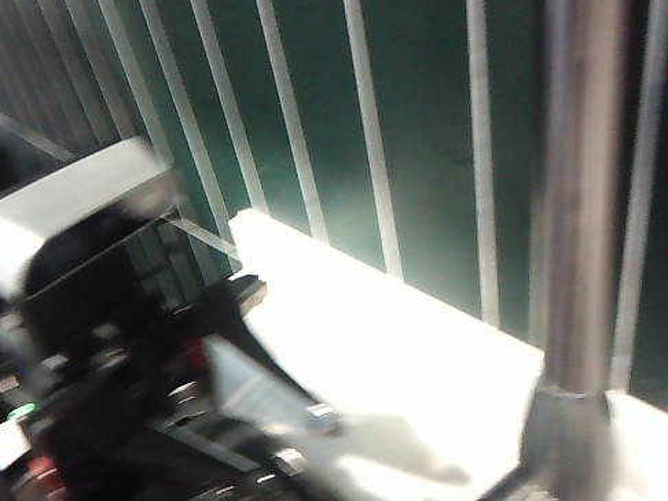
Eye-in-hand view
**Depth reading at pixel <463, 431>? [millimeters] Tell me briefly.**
Depth: 387 mm.

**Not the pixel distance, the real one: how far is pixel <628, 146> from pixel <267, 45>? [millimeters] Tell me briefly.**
Straight line: 286 mm.

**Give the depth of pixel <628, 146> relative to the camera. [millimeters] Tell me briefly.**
It's about 169 mm away.

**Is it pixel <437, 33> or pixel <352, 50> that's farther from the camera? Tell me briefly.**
Pixel <352, 50> is deeper.

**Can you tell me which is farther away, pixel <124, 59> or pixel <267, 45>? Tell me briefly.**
Pixel <124, 59> sits farther back.

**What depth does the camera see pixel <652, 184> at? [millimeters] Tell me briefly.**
Roughly 251 mm.

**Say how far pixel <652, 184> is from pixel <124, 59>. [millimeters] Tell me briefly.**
roughly 472 mm

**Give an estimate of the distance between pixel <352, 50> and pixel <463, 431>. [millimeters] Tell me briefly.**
I get 237 mm.

